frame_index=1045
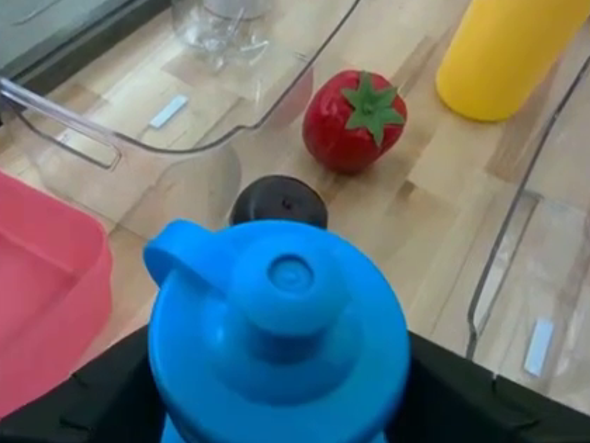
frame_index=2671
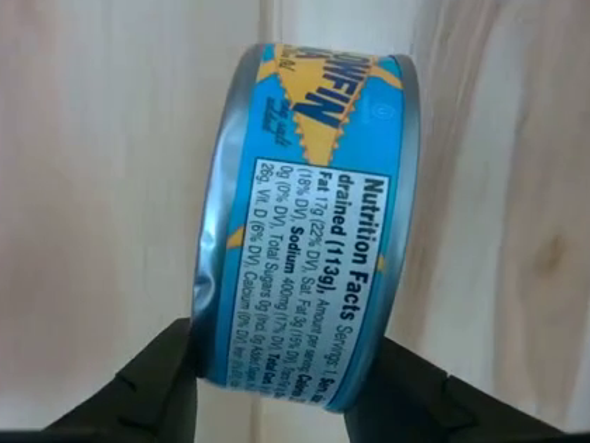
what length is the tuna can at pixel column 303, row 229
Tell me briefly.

About 6.8 cm.

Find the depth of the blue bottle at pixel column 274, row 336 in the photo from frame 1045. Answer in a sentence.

It's roughly 6.7 cm from the lens.

